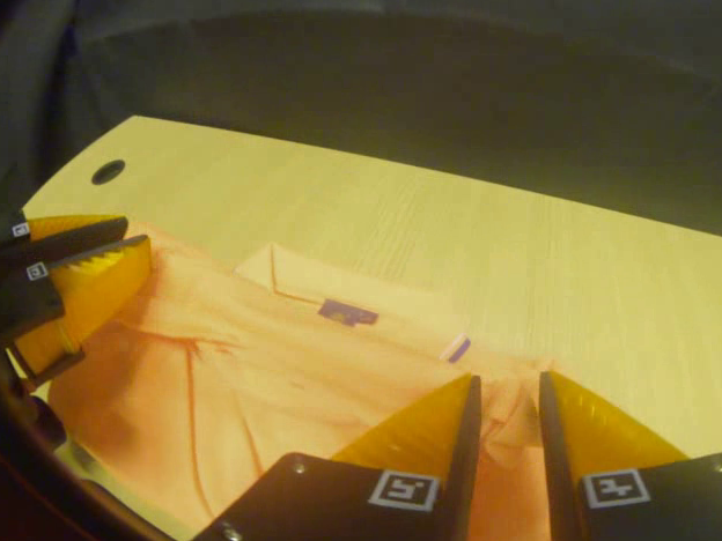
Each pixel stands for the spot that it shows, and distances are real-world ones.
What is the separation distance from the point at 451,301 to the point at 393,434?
16.8 centimetres

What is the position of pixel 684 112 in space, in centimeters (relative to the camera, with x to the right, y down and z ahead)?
(26.8, -15.5, 20.0)

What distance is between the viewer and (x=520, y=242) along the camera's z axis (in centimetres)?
28.9

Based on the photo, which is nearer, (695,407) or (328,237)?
(695,407)

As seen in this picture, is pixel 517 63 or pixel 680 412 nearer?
pixel 680 412

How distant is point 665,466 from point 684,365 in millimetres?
215

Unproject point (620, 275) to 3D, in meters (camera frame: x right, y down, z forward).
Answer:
(0.213, 0.011, 0.254)

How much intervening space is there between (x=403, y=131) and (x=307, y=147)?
0.392 feet

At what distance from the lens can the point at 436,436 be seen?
0.100 metres

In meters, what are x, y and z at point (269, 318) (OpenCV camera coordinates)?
(-0.063, 0.036, 0.241)

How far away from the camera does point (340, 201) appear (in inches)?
13.22

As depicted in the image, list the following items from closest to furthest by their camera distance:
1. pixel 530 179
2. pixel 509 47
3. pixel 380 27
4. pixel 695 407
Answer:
pixel 695 407 < pixel 509 47 < pixel 380 27 < pixel 530 179

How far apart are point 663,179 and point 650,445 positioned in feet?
1.068

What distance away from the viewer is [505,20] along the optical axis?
0.218 meters

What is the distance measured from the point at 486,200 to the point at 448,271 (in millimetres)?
103

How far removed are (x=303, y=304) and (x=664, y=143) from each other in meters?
0.344

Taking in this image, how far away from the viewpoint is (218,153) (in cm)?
40.4

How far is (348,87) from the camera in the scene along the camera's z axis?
1.068 ft

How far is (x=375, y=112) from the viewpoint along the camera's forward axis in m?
0.336

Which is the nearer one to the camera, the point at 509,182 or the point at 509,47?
the point at 509,47

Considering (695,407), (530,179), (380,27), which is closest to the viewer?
(695,407)

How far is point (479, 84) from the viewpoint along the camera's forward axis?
0.893 ft

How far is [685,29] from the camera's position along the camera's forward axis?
146mm
